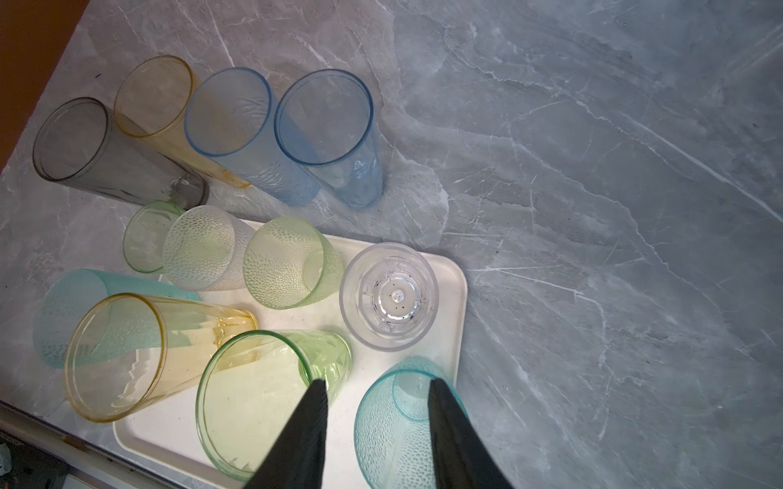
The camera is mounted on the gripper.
> Alignment to the dimpled teal tumbler at (392, 445), two components please: lateral and vertical.
Right 0.3 inches / down 4.5 inches
> Is the dimpled teal tumbler at (392, 445) still farther away than 0.9 inches along the line the tool tip is pointing?
Yes
> Determine the axial distance between the fingertips and the tray at (159, 433).
About 5.2 inches
> Give me the in-plane correction for aiming the gripper at the tray at (159, 433).
Left 10.2 inches / down 9.9 inches
